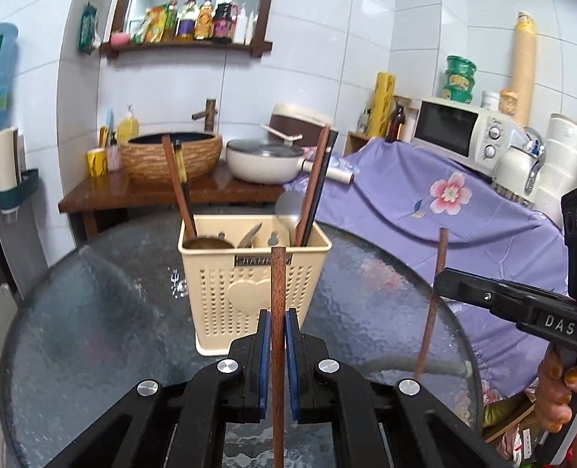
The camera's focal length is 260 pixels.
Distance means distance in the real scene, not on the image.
| point (387, 81) ↔ point (354, 242) distance | 37.8in |
| point (354, 148) to point (445, 135) dist | 21.7in |
| distance camera to point (304, 105) | 47.1in |
| point (317, 277) depth value | 10.4in |
| depth reading for point (445, 135) | 33.9in |
| nearest pick (point (258, 395), point (354, 148)) | point (258, 395) |
| point (387, 81) observed depth | 41.8in |
| sensor-to-point (354, 242) distance | 24.0in |
